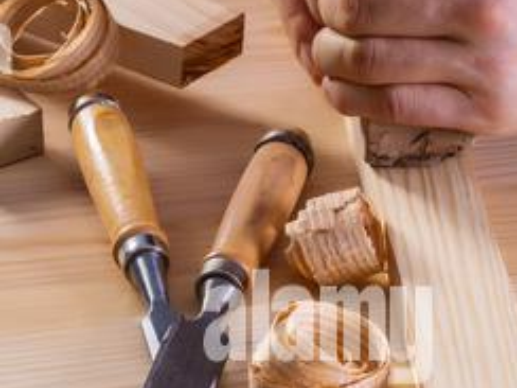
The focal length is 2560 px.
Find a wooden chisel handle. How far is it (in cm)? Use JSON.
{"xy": [113, 170], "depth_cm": 142.0}
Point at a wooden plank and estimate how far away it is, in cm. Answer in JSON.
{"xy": [465, 321], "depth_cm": 132.7}
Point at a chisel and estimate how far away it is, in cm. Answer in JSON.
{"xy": [138, 242], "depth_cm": 137.2}
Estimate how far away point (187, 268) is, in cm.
139.5
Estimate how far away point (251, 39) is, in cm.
159.7
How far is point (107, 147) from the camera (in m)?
1.435
